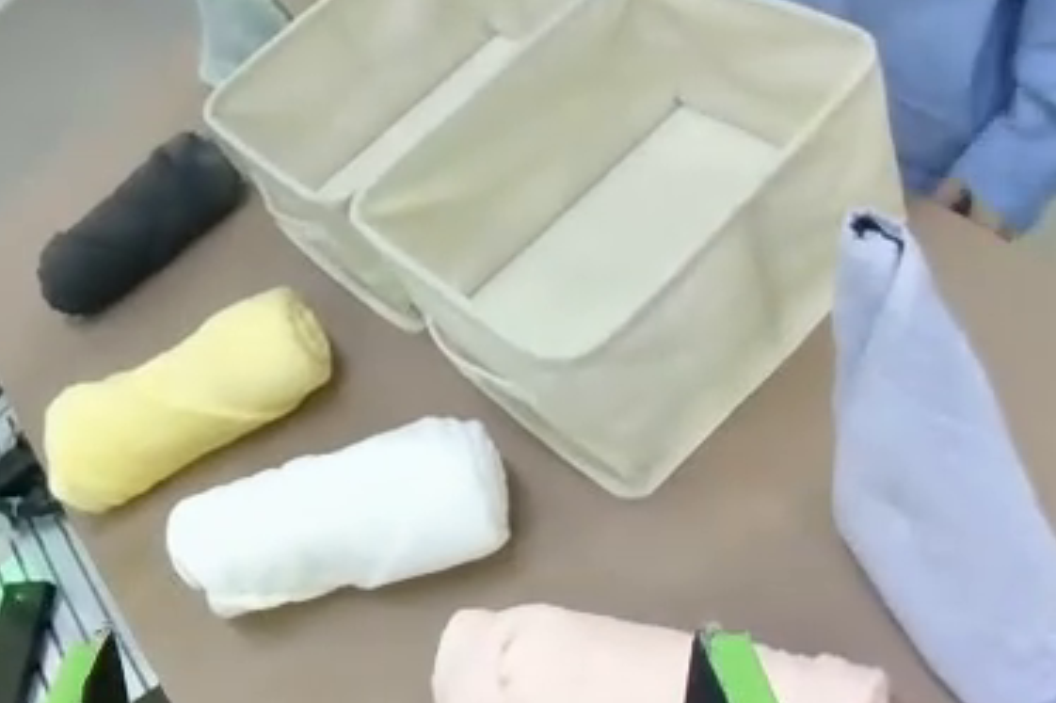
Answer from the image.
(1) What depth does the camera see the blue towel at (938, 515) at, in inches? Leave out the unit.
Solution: 16.6
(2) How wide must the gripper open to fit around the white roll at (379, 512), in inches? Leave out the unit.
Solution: 3.2
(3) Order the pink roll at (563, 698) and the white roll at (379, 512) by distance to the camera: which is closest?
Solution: pink roll
